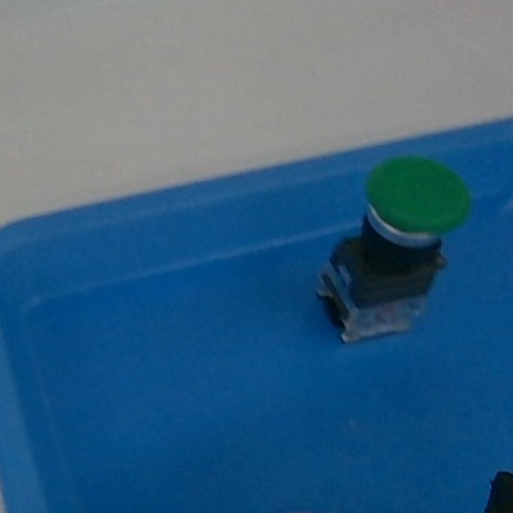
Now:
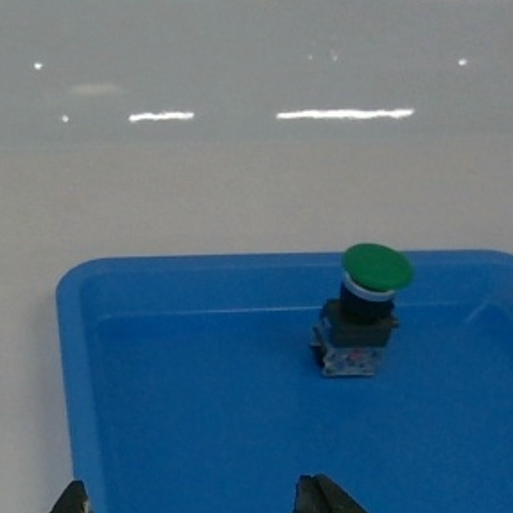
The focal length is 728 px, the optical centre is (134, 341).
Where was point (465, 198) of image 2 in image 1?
[472, 30]
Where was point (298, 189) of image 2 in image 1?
[260, 50]
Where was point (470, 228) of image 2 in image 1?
[488, 76]
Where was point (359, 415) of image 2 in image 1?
[399, 393]
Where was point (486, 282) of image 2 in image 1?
out of view
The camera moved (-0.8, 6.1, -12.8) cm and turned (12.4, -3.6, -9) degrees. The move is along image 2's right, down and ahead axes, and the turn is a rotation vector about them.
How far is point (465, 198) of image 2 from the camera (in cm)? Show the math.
Match in image 1: (472, 30)
Lens distortion: small
With the camera's turn undone = (472, 30) rotated by (-12.4, 3.6, 9) degrees = (539, 253)
Parallax in x = 539 - 465 = 74 px
Pixels from centre = 539 - 134 = 405 px
Depth = (focal length * move right - pixels from centre * move ahead) / parallax = (728 * (-0.8) - 405 * (-12.8)) / 74 = (-582.4 - (-5184)) / 74 = 4601.6 / 74 = 62.2 cm
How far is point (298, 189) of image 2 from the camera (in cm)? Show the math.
Match in image 1: (260, 50)
Lens distortion: small
With the camera's turn undone = (260, 50) rotated by (-12.4, 3.6, 9) degrees = (329, 243)
Parallax in y = 243 - 189 = 54 px
Pixels from centre = 243 - 341 = -98 px
Depth = (focal length * move down - pixels from centre * move ahead) / parallax = (728 * 6.1 - (-98) * (-12.8)) / 54 = (4440.8 - 1254.4) / 54 = 3186.4 / 54 = 59.0 cm
